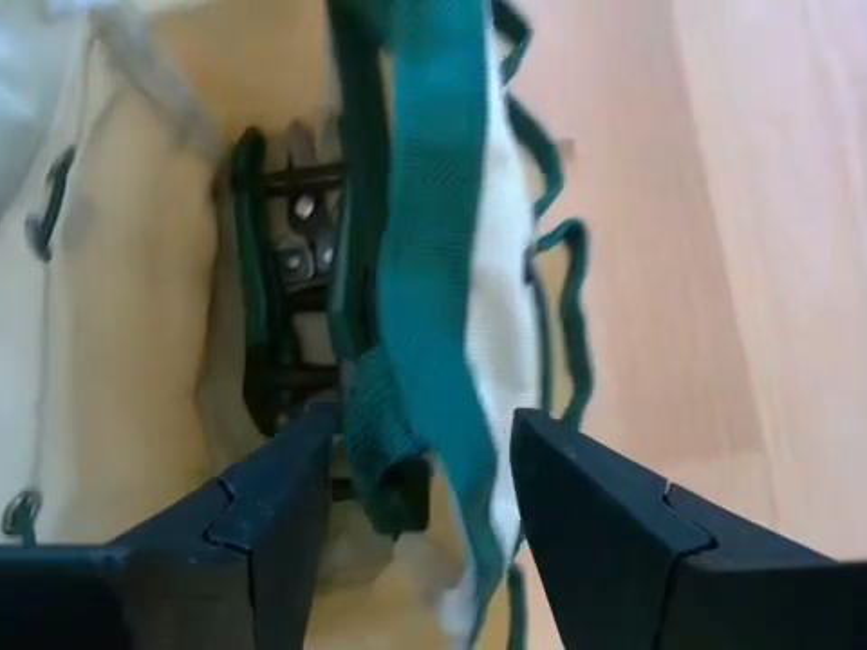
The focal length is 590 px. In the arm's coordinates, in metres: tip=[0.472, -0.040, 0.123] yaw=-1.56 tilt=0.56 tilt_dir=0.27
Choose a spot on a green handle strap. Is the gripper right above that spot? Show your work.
Green handle strap: at (389, 454)
Spot straight below the gripper: (421, 433)
Offset right in the image ≈ -0.006 m
Offset up in the image ≈ -0.004 m
Image right, in the arm's axes = (cos(yaw), sin(yaw)) = (cos(-1.56), sin(-1.56)) = (0.011, -1.000)
Image up, in the arm's axes = (-sin(yaw), cos(yaw)) = (1.000, 0.011)
Move = offset right × image right + offset up × image up = -0.006 × (0.011, -1.000) + (-0.004) × (1.000, 0.011) = (-0.004, 0.006) m
Target = tip + move = (0.472, -0.040) + (-0.004, 0.006) = (0.468, -0.034) m
Distance to move = √((-0.004)² + 0.006²) = 0.007 m
Lined up (within 0.02 m)? 0.007 < 0.02, so yes
